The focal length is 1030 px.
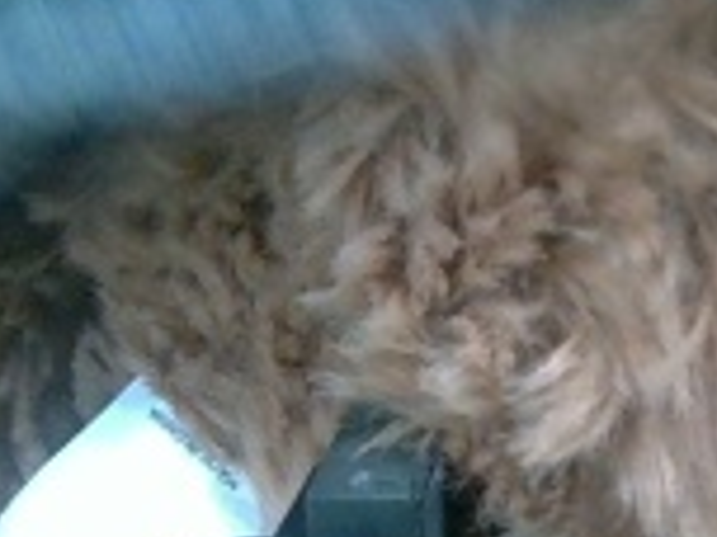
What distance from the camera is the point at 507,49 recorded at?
81mm

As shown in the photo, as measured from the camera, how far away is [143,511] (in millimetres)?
114

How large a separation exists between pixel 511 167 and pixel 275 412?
0.03m

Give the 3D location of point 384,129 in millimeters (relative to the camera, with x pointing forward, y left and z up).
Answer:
(87, -2, 11)

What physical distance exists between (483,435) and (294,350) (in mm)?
22

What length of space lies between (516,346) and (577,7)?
0.088 ft

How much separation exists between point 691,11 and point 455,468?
0.132 ft

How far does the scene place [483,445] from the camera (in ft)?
0.27

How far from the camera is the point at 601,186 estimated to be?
0.08 m

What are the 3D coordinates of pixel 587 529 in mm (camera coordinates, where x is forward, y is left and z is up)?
(78, -18, -21)

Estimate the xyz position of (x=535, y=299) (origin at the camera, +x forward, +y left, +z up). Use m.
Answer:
(0.080, -0.014, -0.002)

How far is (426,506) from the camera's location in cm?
7.9

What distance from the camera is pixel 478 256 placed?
8.2 centimetres

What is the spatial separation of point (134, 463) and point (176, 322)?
22 mm

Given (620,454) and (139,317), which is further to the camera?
(139,317)

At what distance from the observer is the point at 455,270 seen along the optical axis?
8.4 centimetres

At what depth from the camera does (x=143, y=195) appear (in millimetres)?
106

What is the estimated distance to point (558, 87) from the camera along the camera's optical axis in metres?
0.08

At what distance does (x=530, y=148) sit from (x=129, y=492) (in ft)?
0.20
